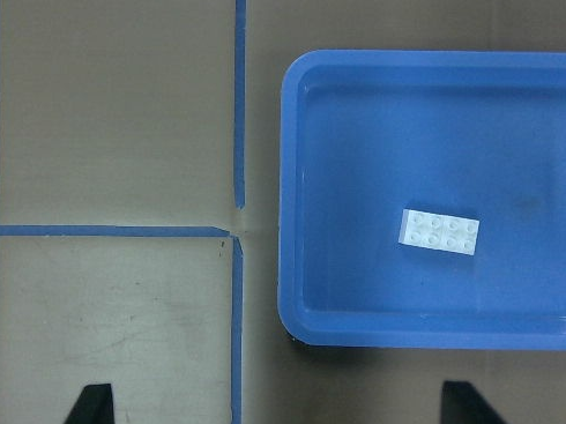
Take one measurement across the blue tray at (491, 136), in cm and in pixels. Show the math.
Actual span ≈ 26.2 cm
Edge pixels: (441, 347), (444, 52)
Span in pixels = √((444 − 441)² + (347 − 52)²) = 295 px
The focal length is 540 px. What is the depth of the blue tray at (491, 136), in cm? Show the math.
Depth = focal length × actual span ÷ span in pixels = 540 × 26.2 ÷ 295 = 48.0 cm
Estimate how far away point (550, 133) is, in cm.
50.4
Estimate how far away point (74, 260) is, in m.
0.518
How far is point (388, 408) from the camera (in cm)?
51.0
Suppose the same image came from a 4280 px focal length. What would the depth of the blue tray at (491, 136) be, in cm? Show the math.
Depth = focal length × actual span ÷ span in pixels = 4280 × 26.2 ÷ 295 = 380.1 cm
